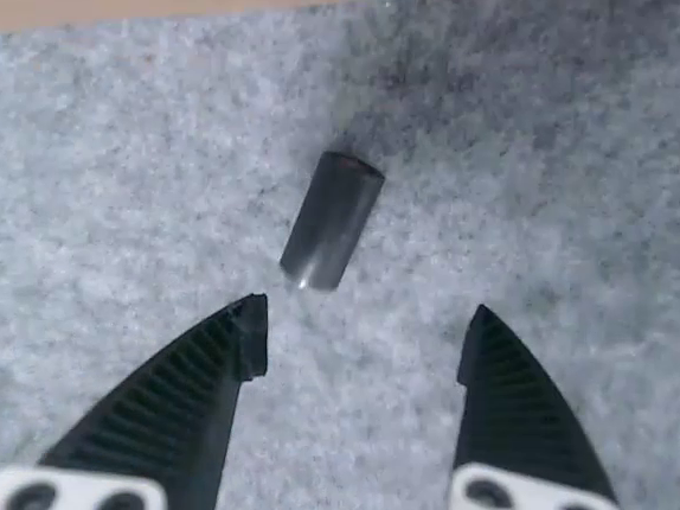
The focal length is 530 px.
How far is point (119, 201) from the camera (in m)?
0.156
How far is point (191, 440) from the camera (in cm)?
8.7
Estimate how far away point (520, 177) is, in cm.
15.1
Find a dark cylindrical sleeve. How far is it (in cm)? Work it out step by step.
Location: (346, 184)
Edge pixels: (302, 286), (357, 159)
Span in pixels = √((357 − 302)² + (286 − 159)²) = 138 px
Physical span ≈ 3.8 cm
Depth = focal length × physical span ÷ span in pixels = 530 × 3.8 ÷ 138 = 14.6 cm
